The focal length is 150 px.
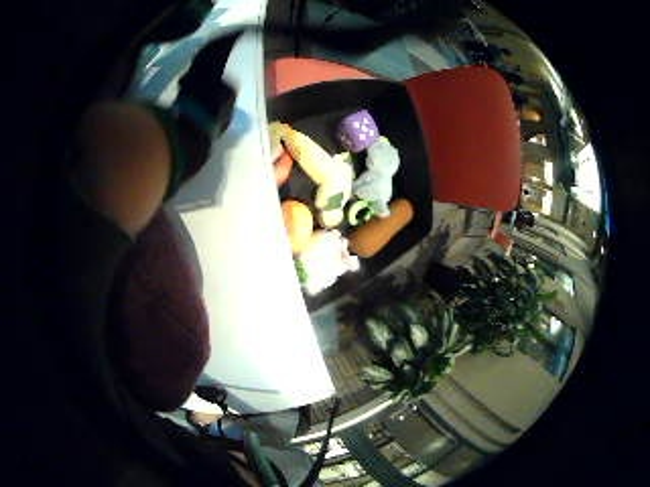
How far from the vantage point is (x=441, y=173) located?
33.3 centimetres

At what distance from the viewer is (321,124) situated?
0.304 meters

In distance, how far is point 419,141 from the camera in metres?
0.281

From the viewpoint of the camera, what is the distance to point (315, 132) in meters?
0.304

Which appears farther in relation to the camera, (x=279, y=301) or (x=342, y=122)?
(x=342, y=122)

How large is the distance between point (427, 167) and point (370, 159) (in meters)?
0.140

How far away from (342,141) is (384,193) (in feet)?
0.504

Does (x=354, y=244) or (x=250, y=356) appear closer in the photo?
(x=250, y=356)

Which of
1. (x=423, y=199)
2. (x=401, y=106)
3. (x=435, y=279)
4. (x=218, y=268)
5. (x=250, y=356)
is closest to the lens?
(x=218, y=268)

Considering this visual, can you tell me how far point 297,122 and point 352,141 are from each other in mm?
127

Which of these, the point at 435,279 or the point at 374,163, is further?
the point at 435,279

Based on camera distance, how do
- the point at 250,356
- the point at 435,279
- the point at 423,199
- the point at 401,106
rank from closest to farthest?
1. the point at 250,356
2. the point at 401,106
3. the point at 423,199
4. the point at 435,279

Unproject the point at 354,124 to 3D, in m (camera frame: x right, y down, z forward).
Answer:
(0.050, -0.222, 0.266)

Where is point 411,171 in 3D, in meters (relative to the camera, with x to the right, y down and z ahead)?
(0.208, -0.161, 0.346)

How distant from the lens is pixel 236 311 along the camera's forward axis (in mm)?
67

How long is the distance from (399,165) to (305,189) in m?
0.253

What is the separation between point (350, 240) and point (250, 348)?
314mm

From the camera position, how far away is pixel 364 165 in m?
0.372

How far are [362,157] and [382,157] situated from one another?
0.213 ft

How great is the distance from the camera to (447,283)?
1404 millimetres

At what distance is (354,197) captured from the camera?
36.7 centimetres

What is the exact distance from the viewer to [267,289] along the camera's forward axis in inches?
2.75

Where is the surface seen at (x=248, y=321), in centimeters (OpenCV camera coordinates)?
(-4.5, 4.9, 7.2)
